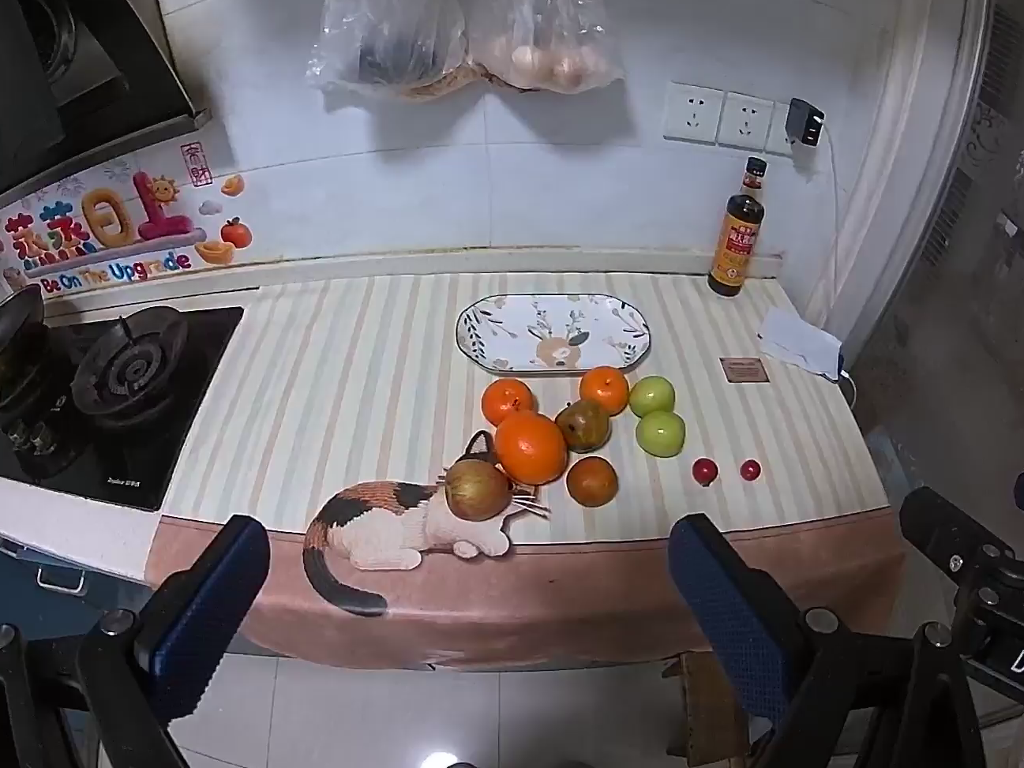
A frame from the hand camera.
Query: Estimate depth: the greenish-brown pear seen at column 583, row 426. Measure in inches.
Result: About 21.6 in.
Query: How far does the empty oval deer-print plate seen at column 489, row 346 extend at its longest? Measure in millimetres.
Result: About 290 mm, I think.
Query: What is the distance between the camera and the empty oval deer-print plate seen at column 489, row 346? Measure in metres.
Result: Approximately 0.710 m.
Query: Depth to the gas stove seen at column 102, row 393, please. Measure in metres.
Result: Roughly 0.673 m.
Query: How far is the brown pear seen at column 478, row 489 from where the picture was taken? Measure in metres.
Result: It's roughly 0.504 m from the lens.
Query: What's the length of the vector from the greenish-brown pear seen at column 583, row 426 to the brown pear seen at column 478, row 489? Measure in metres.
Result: Best guess: 0.144 m.
